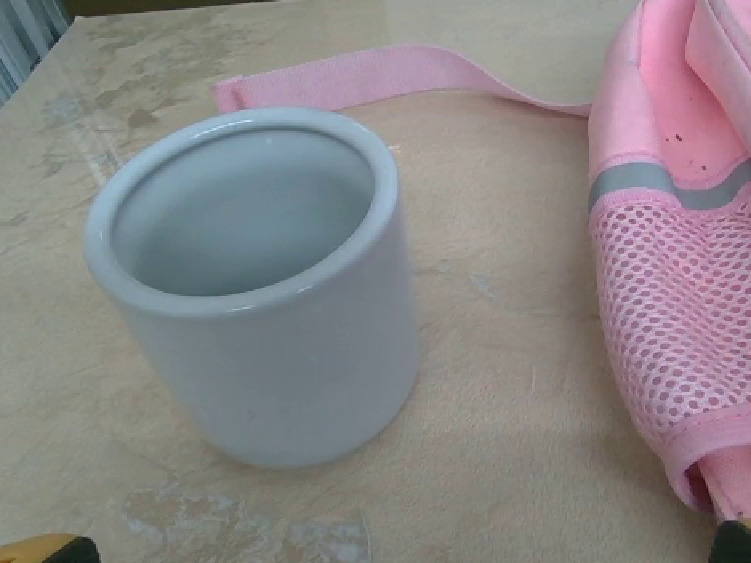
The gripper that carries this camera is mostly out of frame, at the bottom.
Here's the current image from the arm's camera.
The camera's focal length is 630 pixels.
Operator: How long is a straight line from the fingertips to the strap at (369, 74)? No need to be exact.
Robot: 0.26 meters
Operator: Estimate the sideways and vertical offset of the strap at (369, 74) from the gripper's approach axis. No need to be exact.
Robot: 0.01 meters left, then 0.05 meters up
